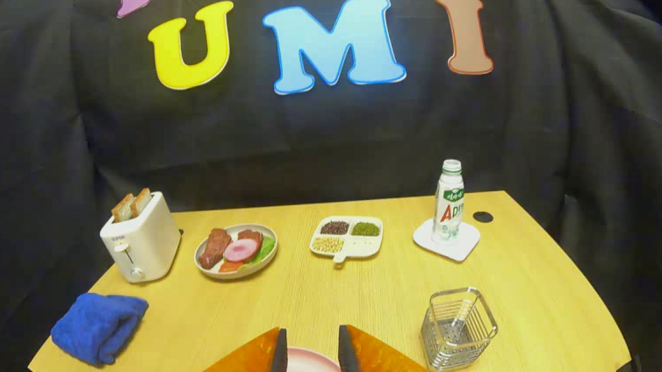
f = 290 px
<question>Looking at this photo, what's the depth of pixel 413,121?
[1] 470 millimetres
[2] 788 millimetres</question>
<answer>2</answer>
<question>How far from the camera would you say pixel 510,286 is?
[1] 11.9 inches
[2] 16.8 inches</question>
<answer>2</answer>
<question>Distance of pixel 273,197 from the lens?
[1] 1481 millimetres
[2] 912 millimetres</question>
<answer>2</answer>
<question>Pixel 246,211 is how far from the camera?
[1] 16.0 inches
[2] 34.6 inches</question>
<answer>2</answer>
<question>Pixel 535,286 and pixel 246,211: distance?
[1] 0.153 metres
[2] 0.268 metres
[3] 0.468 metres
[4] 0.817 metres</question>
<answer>4</answer>
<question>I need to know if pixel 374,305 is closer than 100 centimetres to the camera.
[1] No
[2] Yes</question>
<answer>2</answer>
